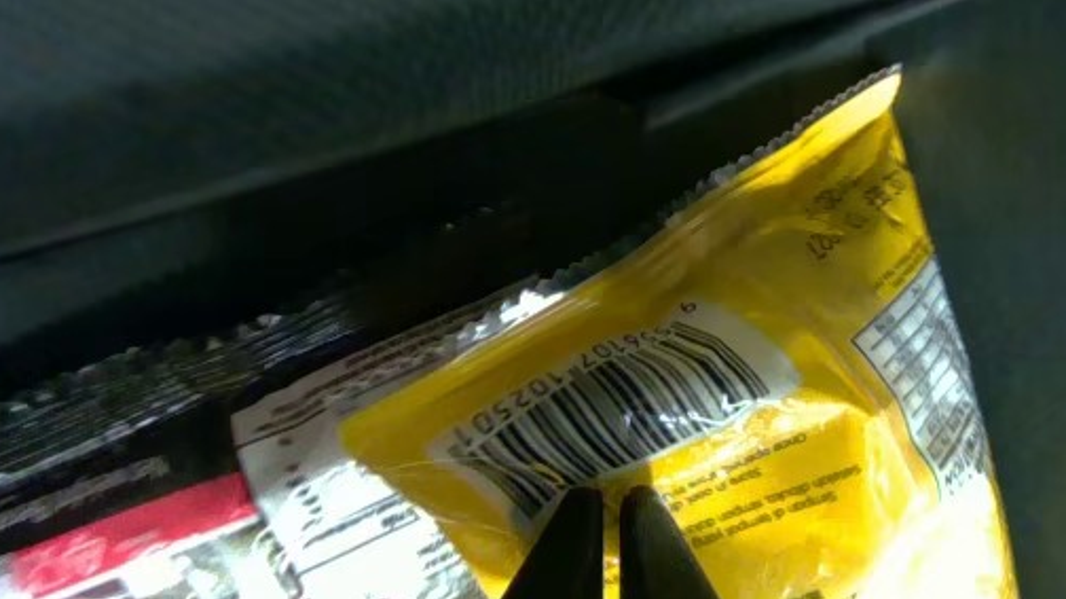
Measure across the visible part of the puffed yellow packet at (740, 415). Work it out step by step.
Real span ≈ 8.2 cm
Opposite edges: (407, 497), (966, 361)
Span in the image = √((966 − 407)² + (497 − 361)²) = 575 px
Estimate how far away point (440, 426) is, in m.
0.088
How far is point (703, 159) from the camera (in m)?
0.112
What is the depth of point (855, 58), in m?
0.125
